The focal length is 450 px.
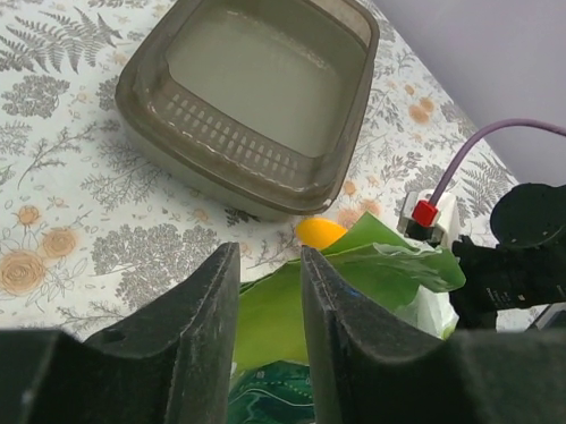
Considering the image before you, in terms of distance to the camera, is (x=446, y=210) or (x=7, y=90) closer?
(x=446, y=210)

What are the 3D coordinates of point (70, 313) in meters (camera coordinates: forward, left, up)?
(0.386, 0.186, -0.089)

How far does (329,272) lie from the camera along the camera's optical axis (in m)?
0.117

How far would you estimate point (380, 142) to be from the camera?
66.3cm

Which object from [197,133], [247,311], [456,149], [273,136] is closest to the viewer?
[247,311]

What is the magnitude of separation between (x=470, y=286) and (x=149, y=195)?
0.332 meters

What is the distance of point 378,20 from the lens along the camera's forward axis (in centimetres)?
82.8

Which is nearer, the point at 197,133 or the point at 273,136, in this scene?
the point at 197,133

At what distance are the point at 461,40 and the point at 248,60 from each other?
421 millimetres

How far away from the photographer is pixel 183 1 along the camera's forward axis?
1.621 feet

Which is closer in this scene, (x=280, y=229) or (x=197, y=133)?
(x=197, y=133)

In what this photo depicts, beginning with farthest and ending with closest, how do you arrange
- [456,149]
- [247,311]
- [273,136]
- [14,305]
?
[456,149] > [273,136] > [14,305] > [247,311]

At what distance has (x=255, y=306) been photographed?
7.82 inches

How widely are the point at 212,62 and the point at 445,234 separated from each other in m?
0.377

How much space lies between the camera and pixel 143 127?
0.423m

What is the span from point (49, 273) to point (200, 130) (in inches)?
7.50

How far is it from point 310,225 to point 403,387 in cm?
43.5

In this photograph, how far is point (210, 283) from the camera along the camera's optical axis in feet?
0.348

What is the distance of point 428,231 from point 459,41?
1.804 feet

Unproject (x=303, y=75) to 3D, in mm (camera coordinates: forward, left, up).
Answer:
(656, -30, 203)

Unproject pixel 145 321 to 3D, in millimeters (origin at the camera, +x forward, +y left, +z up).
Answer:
(84, 26, -21)

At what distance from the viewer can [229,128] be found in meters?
0.456

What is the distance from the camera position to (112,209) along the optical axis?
44.5cm
